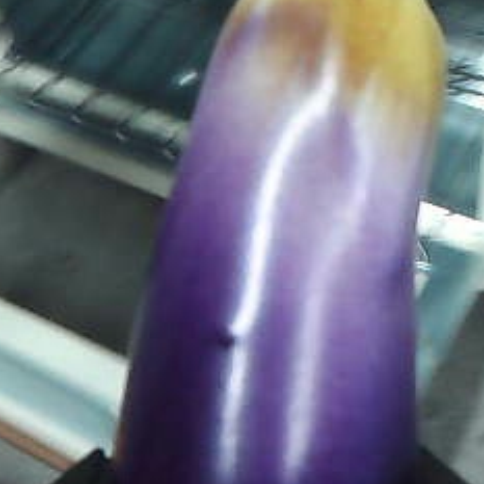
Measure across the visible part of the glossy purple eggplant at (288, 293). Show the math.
True size ≈ 2.8 cm
Endpoints: (148, 287), (412, 300)
Size in the image = √((412 - 148)² + (300 - 287)²) = 264 px
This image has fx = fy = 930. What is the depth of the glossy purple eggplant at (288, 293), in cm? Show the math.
Depth = focal length · true size / size in the image = 930 · 2.8 / 264 = 9.9 cm
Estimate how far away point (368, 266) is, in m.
0.096
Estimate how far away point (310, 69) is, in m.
0.096
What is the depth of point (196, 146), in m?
0.102
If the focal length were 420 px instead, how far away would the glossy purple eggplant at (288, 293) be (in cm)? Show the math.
Depth = focal length · true size / size in the image = 420 · 2.8 / 264 = 4.5 cm
